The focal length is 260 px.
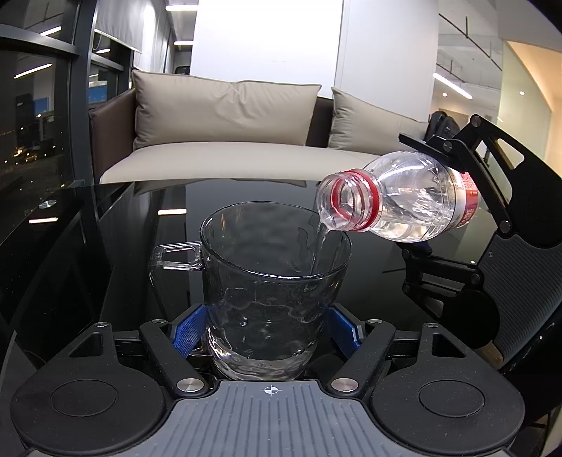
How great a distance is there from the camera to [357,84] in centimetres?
140.4

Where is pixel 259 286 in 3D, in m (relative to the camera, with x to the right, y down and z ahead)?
(-0.004, 0.016, 0.095)

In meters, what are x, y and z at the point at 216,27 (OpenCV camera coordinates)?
(-0.296, -1.184, 1.051)

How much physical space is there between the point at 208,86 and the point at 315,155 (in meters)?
0.58

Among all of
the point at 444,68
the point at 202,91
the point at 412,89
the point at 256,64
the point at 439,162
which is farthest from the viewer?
the point at 444,68

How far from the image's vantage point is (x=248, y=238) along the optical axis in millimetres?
147

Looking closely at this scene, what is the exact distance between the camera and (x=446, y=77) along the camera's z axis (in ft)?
10.57

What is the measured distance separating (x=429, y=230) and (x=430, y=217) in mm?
10

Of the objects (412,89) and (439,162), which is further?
(412,89)

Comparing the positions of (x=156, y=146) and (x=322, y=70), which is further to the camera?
(x=322, y=70)

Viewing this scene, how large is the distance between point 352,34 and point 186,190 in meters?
1.60

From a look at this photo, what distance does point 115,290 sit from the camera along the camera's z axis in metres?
0.21

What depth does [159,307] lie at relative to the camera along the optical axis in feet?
0.67

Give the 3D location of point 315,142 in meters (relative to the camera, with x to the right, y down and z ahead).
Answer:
(0.259, -0.577, 1.420)

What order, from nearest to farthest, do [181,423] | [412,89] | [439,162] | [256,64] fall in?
[181,423], [439,162], [256,64], [412,89]

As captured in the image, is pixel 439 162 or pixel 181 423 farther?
pixel 439 162

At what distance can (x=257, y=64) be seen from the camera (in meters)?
1.23

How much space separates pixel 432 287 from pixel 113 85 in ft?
10.70

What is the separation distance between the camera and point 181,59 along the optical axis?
4.14 m

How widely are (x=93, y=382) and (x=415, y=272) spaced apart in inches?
8.80

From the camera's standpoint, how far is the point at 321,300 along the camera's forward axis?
106 millimetres

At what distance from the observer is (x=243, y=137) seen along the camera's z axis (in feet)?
3.75

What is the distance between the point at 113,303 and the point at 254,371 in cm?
15.0
